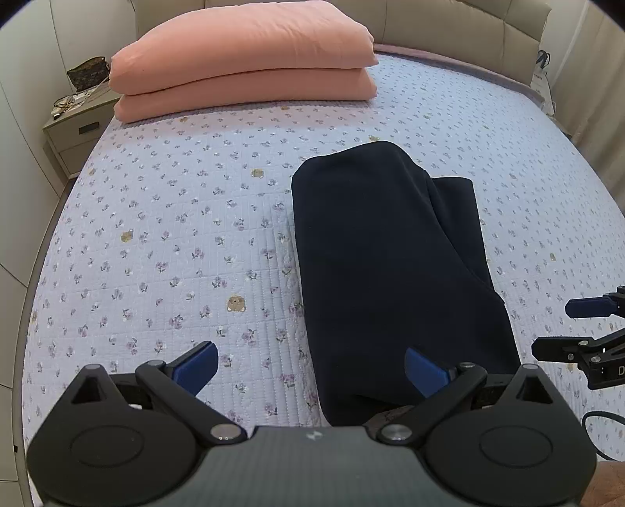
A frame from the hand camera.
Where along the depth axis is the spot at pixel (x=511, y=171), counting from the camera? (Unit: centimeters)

50.0 centimeters

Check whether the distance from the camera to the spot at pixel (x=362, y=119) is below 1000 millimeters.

yes

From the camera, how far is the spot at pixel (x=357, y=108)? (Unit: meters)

0.554 meters

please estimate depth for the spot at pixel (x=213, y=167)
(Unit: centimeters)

42.2 centimeters

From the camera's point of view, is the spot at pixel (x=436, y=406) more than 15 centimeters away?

no

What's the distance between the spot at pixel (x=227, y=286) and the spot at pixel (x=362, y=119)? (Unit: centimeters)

43.4 centimeters

